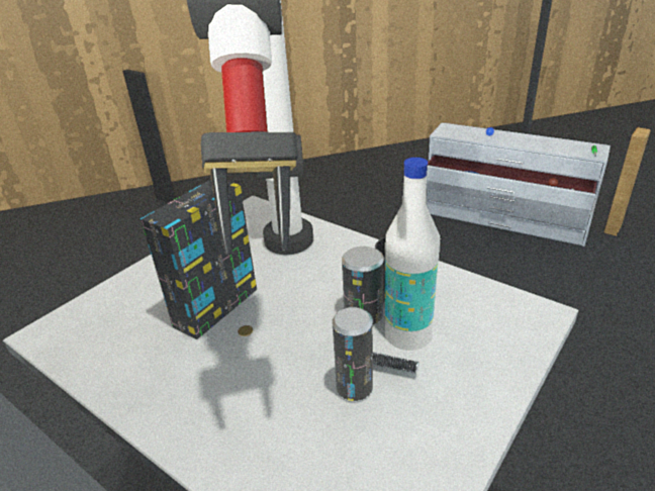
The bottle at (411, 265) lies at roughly 72.0 cm from the camera.
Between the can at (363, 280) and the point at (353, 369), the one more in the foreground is the point at (353, 369).
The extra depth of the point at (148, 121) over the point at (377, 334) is 186.5 cm.
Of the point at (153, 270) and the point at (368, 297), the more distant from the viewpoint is the point at (153, 270).
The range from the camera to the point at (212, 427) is 71.4 cm.
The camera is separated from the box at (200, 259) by 81.2 cm.
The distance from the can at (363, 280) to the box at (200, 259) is 25.2 cm.
